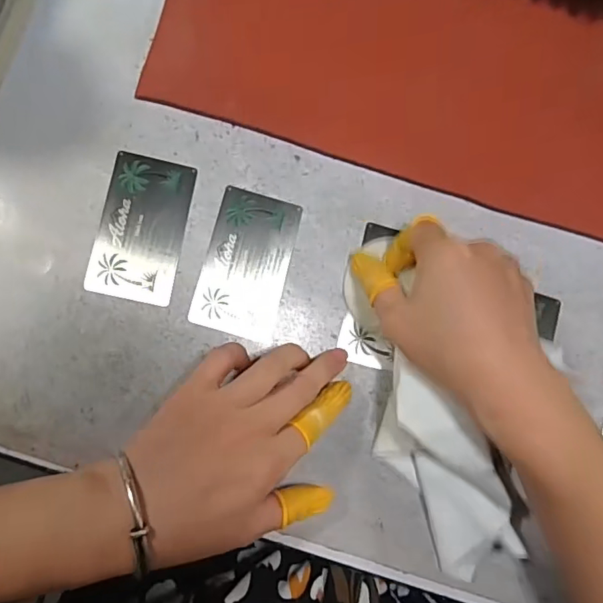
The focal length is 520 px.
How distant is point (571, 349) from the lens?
34.7cm

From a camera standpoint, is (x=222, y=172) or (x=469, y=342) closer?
(x=469, y=342)

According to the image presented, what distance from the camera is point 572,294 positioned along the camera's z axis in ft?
1.16

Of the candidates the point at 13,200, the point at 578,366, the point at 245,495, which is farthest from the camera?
the point at 578,366

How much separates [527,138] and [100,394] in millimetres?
322

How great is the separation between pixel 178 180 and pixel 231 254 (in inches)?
2.21

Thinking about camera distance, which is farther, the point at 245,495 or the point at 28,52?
the point at 28,52

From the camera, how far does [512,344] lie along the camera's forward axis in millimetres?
262

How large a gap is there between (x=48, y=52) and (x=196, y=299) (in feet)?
0.58

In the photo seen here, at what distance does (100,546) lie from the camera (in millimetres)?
228

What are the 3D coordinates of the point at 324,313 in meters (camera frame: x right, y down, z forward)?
(0.012, 0.007, 0.316)

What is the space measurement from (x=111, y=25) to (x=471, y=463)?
33.1 cm

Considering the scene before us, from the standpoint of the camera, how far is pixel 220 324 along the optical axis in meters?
0.30

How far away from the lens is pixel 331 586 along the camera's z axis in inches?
12.75

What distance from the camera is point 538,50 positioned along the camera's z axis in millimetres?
368

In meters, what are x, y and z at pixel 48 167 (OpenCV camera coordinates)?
(-0.151, -0.080, 0.292)

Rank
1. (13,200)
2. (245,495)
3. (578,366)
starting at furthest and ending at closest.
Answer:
(578,366), (13,200), (245,495)

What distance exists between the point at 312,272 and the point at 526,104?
0.622ft

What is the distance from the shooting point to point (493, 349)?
10.21 inches

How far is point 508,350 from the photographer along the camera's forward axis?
260 millimetres

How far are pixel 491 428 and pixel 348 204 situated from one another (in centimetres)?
15.2

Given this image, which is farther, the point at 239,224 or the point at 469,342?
the point at 239,224

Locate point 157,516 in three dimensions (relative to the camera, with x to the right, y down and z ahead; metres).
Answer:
(-0.067, 0.098, 0.232)
